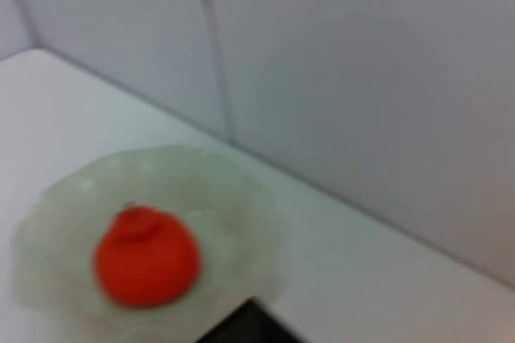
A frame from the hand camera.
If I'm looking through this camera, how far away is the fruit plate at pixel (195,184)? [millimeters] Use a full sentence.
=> Relative to the camera, the fruit plate at pixel (195,184) sits at a depth of 513 millimeters.
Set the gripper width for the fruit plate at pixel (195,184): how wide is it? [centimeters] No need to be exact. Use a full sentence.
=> The width of the fruit plate at pixel (195,184) is 23 centimeters.
